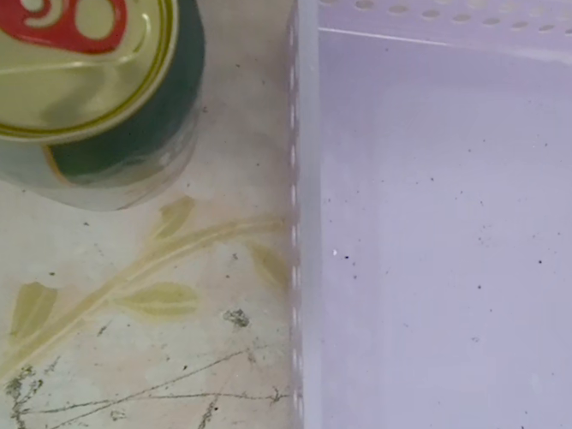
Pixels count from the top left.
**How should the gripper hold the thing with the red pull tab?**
Gently around its sides, kept upright

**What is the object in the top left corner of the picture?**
A drink can

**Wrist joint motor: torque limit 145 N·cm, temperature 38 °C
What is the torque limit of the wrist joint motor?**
The wrist joint motor's torque limit is 145 N·cm.

**Checking: how far is point (56, 174) from my camera right now, in mm?**
approx. 140 mm

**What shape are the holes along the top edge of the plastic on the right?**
Oval

